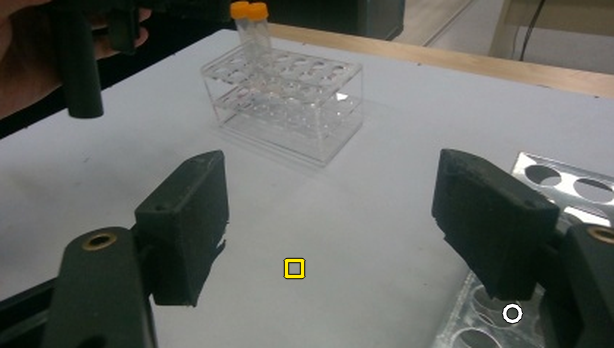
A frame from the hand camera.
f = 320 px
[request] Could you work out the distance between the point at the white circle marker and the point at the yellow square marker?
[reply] about 0.14 m
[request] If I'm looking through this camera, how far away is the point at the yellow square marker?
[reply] about 0.24 m
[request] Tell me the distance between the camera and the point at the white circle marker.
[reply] about 0.13 m
